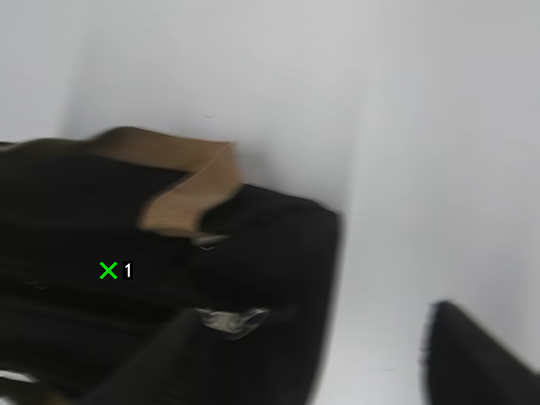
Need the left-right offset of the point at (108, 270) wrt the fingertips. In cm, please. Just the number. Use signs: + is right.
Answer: -9
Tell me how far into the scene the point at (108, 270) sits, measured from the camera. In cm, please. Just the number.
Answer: 23
